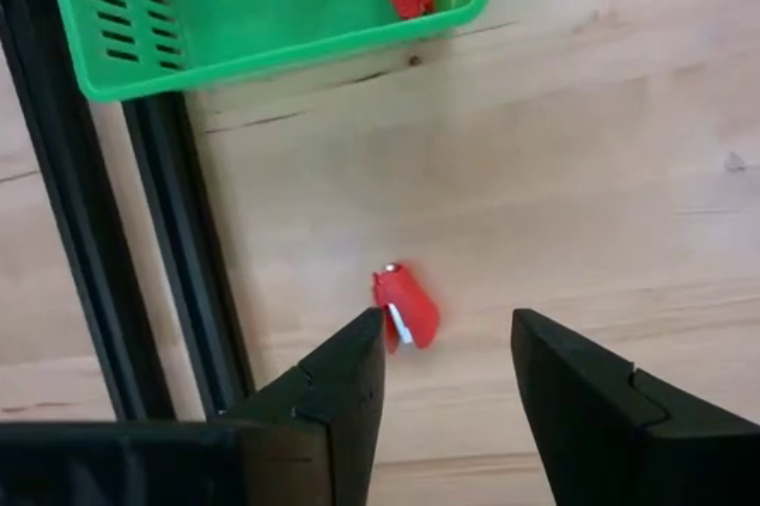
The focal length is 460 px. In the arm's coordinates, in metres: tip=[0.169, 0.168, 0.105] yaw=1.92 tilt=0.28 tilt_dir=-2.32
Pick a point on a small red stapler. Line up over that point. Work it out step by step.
Small red stapler: at (406, 305)
Going straight down, the gripper lands at: (457, 275)
Error right in the image ≈ -0.023 m
Error up in the image ≈ -0.013 m
Image right, in the arm's axes = (cos(yaw), sin(yaw)) = (cos(1.92), sin(1.92)) = (-0.342, 0.940)
Image up, in the arm's axes = (-sin(yaw), cos(yaw)) = (-0.940, -0.342)
Move = error right * image right + error up * image up = -0.023 * (-0.342, 0.940) + (-0.013) * (-0.940, -0.342) = (0.020, -0.017) m
Goal = tip + move = (0.169, 0.168) + (0.020, -0.017) = (0.189, 0.151) m
Length of the move = sqrt(0.020^2 + (-0.017)^2) = 0.026 m
Lined up to begin with (within 0.02 m)? 0.026 >= 0.02, so no
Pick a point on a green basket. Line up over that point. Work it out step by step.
Green basket: at (263, 34)
Going straight down, the gripper lands at: (457, 275)
Error right in the image ≈ -0.089 m
Error up in the image ≈ 0.111 m
Image right, in the arm's axes = (cos(yaw), sin(yaw)) = (cos(1.92), sin(1.92)) = (-0.342, 0.940)
Image up, in the arm's axes = (-sin(yaw), cos(yaw)) = (-0.940, -0.342)
Move = error right * image right + error up * image up = -0.089 * (-0.342, 0.940) + 0.111 * (-0.940, -0.342) = (-0.074, -0.122) m
Goal = tip + move = (0.169, 0.168) + (-0.074, -0.122) = (0.095, 0.046) m
Length of the move = sqrt((-0.074)^2 + (-0.122)^2) = 0.143 m
Lined up to begin with (within 0.02 m)? 0.143 >= 0.02, so no
